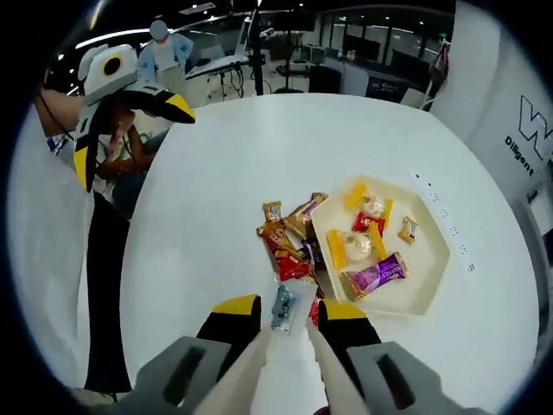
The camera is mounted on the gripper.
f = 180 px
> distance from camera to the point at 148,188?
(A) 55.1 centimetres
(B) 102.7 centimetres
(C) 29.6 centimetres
(C) 29.6 centimetres
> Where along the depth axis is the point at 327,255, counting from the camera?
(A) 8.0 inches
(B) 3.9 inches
(A) 8.0 inches
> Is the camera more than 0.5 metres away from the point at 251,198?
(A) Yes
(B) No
(B) No
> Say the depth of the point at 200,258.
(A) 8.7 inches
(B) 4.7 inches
(A) 8.7 inches
